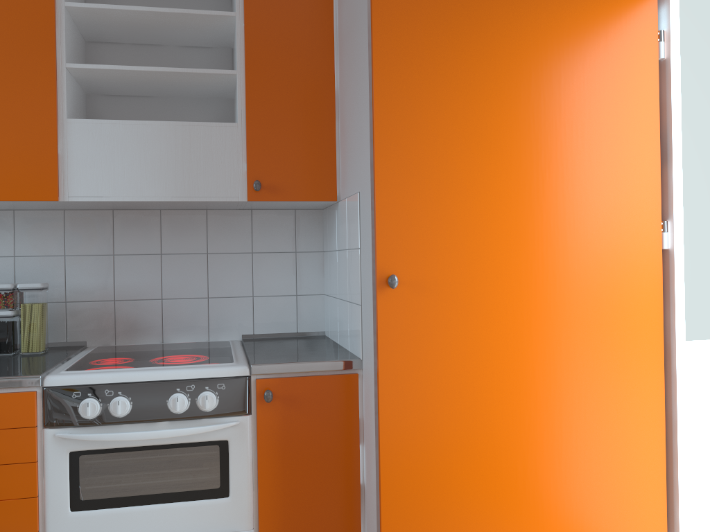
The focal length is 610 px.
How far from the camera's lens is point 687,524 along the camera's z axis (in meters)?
1.87

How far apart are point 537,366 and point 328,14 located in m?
1.47

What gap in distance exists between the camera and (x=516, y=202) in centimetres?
181

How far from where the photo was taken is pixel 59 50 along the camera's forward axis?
7.03 ft

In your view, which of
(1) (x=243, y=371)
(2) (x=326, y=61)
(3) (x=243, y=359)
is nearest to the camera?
(1) (x=243, y=371)

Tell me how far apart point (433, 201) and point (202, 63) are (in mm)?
1334

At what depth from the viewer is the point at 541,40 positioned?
1.82 meters

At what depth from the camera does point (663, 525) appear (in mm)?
1859

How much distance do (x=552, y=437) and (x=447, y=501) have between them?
36 cm

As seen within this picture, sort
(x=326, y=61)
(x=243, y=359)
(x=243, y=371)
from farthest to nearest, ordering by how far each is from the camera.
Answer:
(x=326, y=61) → (x=243, y=359) → (x=243, y=371)

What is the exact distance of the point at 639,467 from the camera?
6.07ft

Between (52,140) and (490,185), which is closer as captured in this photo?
(490,185)

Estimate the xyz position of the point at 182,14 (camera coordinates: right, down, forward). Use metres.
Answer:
(-0.56, -0.89, 2.24)

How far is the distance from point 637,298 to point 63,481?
5.93 ft

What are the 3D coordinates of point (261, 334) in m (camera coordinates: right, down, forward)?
(-0.32, 0.32, 2.62)

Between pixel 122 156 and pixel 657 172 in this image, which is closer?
pixel 657 172

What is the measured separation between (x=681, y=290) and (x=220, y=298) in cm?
170

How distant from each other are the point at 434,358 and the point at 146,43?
1.75 metres

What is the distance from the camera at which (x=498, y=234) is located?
5.92ft

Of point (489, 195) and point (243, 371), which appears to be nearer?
point (489, 195)

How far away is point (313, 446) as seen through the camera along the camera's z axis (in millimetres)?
1984

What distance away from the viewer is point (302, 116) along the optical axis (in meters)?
2.30

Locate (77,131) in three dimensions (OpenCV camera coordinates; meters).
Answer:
(-0.91, -0.45, 2.15)
